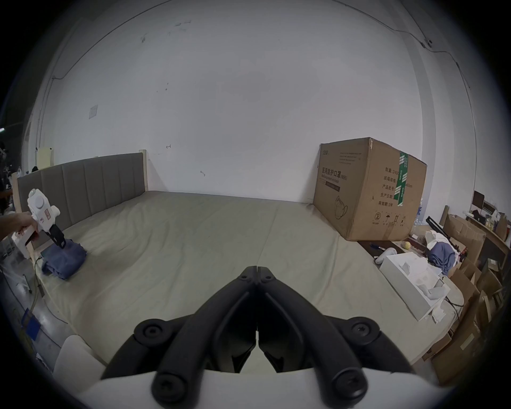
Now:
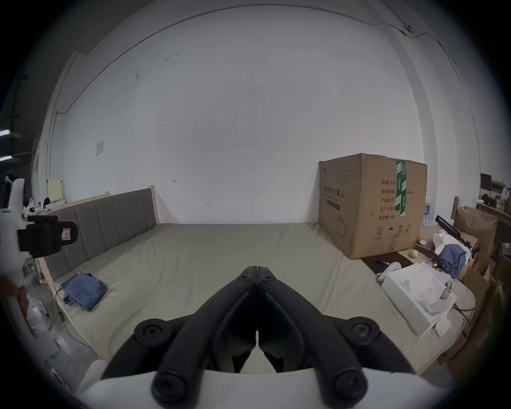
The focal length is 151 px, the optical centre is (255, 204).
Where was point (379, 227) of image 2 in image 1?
[377, 212]
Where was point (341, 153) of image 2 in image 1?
[344, 140]
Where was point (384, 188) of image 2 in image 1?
[387, 176]
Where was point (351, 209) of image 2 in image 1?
[352, 191]
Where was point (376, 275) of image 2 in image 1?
[373, 257]
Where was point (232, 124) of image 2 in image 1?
[238, 94]
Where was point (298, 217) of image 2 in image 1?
[293, 196]
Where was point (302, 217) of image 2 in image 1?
[297, 196]
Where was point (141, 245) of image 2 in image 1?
[128, 211]
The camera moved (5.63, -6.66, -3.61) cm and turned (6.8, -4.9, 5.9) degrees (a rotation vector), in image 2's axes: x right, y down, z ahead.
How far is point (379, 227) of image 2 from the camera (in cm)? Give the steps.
In image 1: (377, 212)
Lens distortion: too large to triangulate
Estimated depth ~ 56.0 cm
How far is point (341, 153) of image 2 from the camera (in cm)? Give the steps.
In image 1: (344, 140)
Lens distortion: too large to triangulate
Estimated depth ~ 106.7 cm
